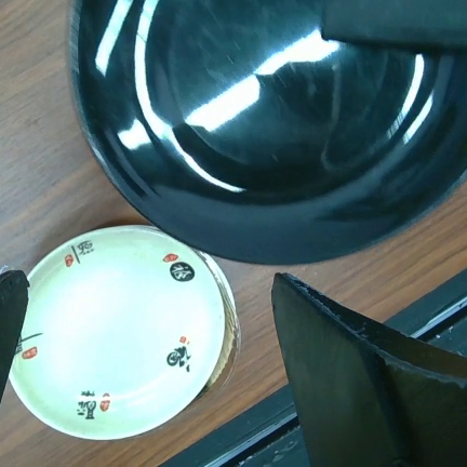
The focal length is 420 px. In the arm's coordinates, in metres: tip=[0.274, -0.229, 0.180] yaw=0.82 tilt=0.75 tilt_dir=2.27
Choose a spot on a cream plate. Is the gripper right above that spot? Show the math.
Cream plate: at (118, 350)
Going straight down, the gripper lands at: (134, 228)
Offset right in the image ≈ -0.012 m
Offset up in the image ≈ -0.090 m
Image right, in the arm's axes = (cos(yaw), sin(yaw)) = (cos(0.82), sin(0.82)) = (0.682, 0.731)
Image up, in the arm's axes = (-sin(yaw), cos(yaw)) = (-0.731, 0.682)
Move = offset right × image right + offset up × image up = -0.012 × (0.682, 0.731) + (-0.090) × (-0.731, 0.682) = (0.058, -0.070) m
Goal = tip + move = (0.274, -0.229) + (0.058, -0.070) = (0.332, -0.299) m
Length of the move = √(0.058² + (-0.070)²) = 0.091 m
Lined up (within 0.02 m)? 0.091 ≥ 0.02, so no
